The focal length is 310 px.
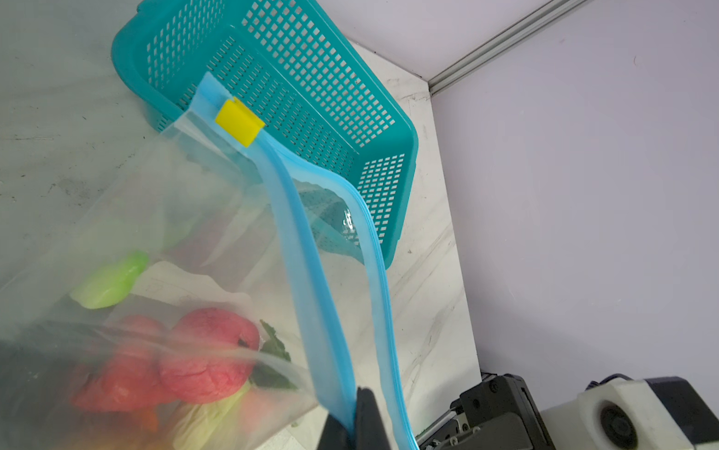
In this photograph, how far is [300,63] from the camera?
467 mm

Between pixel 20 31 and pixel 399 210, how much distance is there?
43.5 cm

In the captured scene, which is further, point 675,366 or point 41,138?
point 675,366

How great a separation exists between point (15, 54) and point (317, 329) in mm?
397

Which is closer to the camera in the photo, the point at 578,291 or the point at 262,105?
the point at 262,105

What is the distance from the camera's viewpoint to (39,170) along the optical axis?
0.905ft

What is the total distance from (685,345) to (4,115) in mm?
963

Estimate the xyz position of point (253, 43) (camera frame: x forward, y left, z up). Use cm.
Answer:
(45.3, 15.4, 24.4)

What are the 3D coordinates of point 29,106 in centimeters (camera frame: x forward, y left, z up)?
(28.0, 30.0, 10.0)

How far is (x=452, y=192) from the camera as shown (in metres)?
0.84

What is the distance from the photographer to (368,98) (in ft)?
1.62

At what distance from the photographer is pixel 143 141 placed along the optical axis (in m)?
0.34

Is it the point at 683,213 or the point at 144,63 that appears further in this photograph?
the point at 683,213

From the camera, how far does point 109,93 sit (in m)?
0.33

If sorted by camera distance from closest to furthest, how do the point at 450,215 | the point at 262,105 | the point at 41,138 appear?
the point at 41,138 < the point at 262,105 < the point at 450,215

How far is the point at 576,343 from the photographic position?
25.90 inches

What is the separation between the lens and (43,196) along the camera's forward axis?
0.899ft

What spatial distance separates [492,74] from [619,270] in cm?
48.6

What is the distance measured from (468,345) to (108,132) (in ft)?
2.42

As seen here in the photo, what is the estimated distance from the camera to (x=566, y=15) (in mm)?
657

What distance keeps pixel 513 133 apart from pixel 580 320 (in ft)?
1.33

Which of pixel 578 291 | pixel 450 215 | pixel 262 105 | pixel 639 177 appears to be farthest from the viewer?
pixel 450 215

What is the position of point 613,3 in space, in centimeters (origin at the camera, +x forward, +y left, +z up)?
(60.5, -48.1, 39.1)
